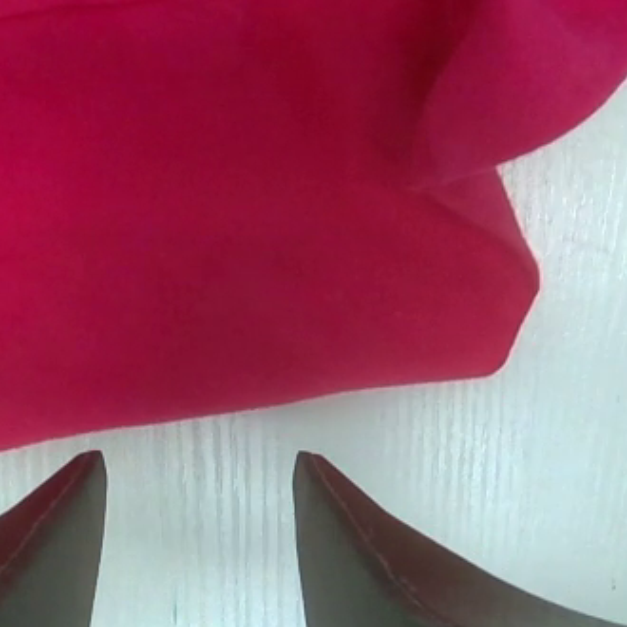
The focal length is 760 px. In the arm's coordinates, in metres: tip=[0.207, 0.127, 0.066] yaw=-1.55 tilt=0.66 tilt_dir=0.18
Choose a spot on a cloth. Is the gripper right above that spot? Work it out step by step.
Cloth: pixel (179, 158)
Spot straight below the gripper: (236, 400)
Gap right in the picture ≈ -0.014 m
Gap up in the picture ≈ 0.060 m
Picture right, in the arm's axes = (cos(yaw), sin(yaw)) = (cos(-1.55), sin(-1.55)) = (0.021, -1.000)
Picture up, in the arm's axes = (-sin(yaw), cos(yaw)) = (1.000, 0.021)
Move = gap right * picture right + gap up * picture up = -0.014 * (0.021, -1.000) + 0.060 * (1.000, 0.021) = (0.060, 0.015) m
Target = tip + move = (0.207, 0.127) + (0.060, 0.015) = (0.267, 0.142) m
Distance to move = sqrt(0.060^2 + 0.015^2) = 0.062 m
Lined up (within 0.02 m)? 0.062 >= 0.02, so no
